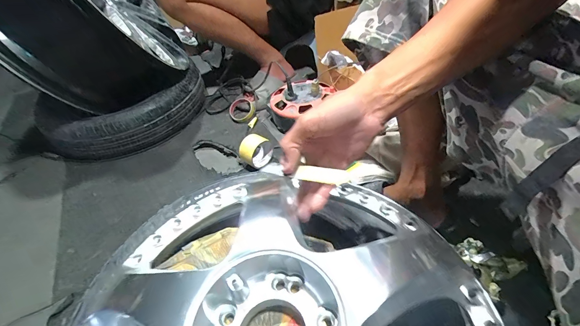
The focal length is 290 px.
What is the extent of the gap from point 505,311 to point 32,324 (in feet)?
2.715

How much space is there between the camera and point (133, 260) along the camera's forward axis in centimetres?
38.8

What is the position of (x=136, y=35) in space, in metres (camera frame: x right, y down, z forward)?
(-0.415, -0.345, 0.781)

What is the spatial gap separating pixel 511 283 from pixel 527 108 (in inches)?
13.31

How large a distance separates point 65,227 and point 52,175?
28.2 centimetres

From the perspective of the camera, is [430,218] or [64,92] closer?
[430,218]

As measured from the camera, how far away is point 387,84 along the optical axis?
1.023 feet

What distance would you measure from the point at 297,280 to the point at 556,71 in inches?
14.02

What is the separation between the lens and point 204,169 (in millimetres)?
818

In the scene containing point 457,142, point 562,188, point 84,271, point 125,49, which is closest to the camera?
point 562,188

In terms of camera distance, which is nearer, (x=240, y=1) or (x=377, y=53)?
(x=377, y=53)

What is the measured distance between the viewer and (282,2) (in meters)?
0.902

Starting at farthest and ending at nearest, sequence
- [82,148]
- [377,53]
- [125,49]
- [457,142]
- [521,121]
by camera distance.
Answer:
1. [82,148]
2. [125,49]
3. [377,53]
4. [457,142]
5. [521,121]

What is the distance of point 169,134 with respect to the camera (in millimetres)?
943

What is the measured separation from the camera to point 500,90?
349 millimetres

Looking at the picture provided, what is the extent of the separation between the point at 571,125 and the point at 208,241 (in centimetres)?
42.8

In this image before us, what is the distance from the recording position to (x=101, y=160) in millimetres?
867

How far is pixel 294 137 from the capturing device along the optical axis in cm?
30.9

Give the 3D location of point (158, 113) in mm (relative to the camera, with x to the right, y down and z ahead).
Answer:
(-400, -149, 878)

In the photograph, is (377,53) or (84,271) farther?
(84,271)

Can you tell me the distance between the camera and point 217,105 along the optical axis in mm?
1062

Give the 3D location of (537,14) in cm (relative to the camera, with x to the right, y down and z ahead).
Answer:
(26.9, -16.1, 31.5)

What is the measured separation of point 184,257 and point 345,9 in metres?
0.841
